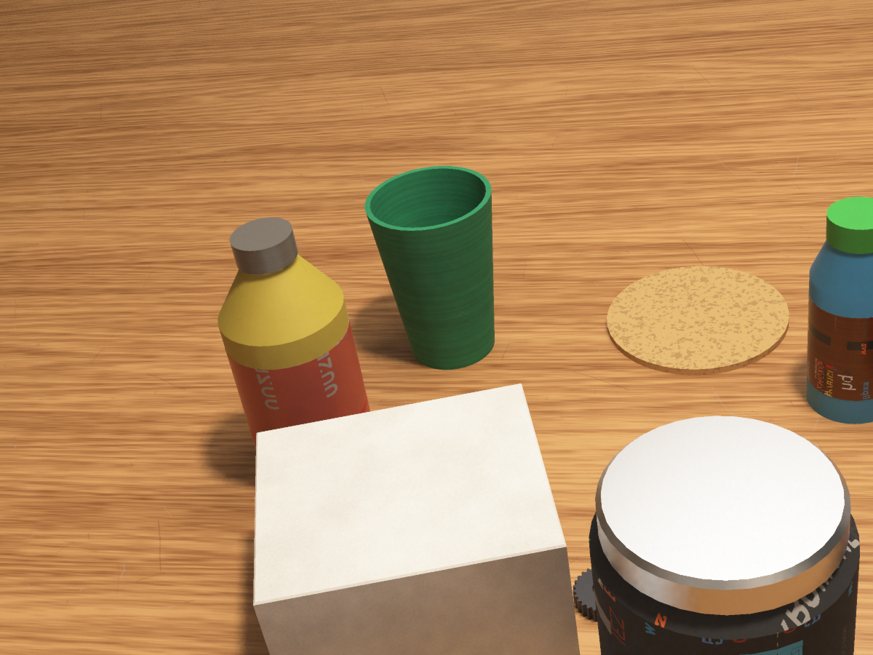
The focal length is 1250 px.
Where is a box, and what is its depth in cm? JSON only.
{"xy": [412, 534], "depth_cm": 50.4}
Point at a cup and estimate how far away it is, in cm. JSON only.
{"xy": [439, 260], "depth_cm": 66.0}
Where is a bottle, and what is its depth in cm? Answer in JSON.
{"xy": [287, 334], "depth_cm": 58.5}
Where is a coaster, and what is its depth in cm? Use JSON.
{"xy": [698, 320], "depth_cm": 70.8}
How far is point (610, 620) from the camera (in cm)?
41.1
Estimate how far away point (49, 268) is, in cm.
87.9
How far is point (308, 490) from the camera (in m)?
0.536
